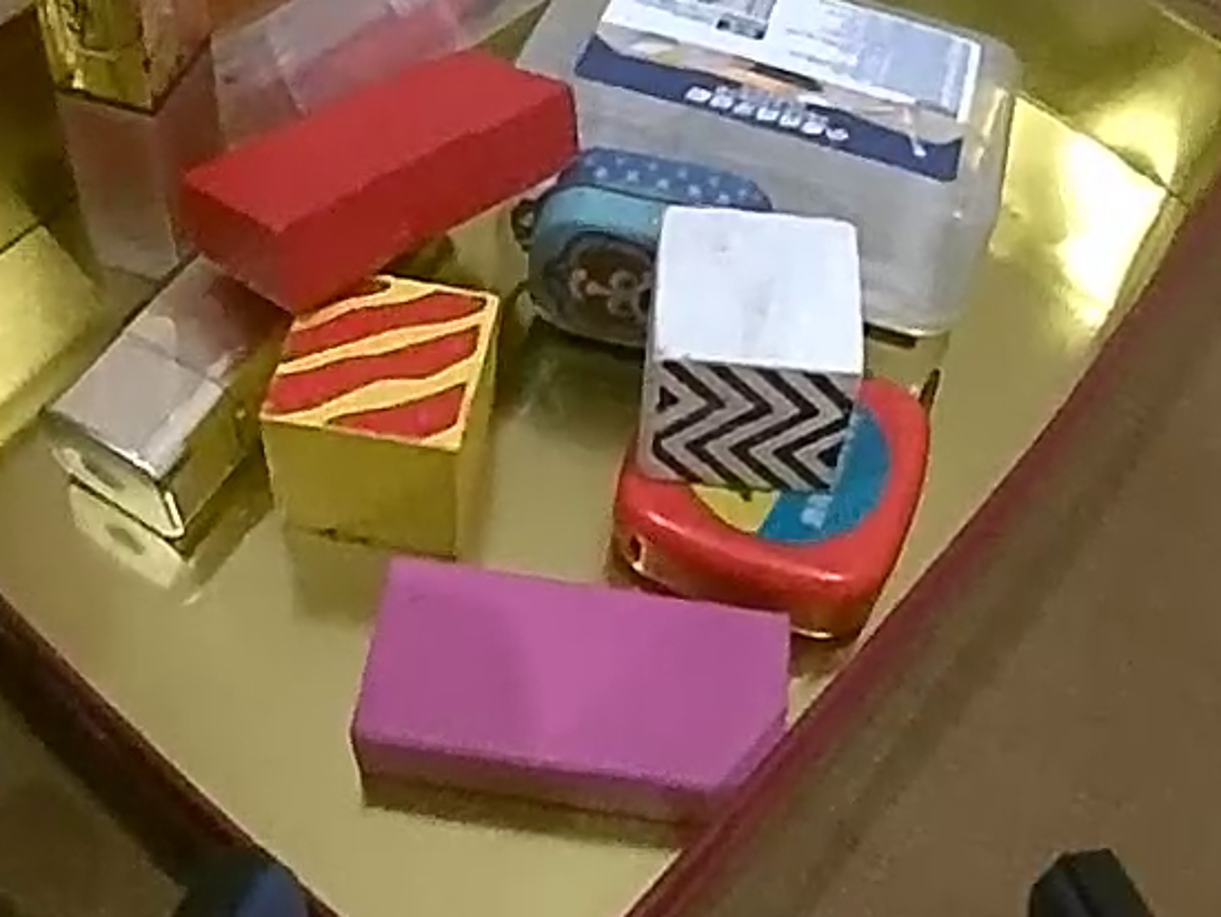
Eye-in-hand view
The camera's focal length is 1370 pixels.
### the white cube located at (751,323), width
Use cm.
3.0 cm

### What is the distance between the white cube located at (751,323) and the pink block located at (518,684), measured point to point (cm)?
6.1 cm

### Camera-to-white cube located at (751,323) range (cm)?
19.1 cm

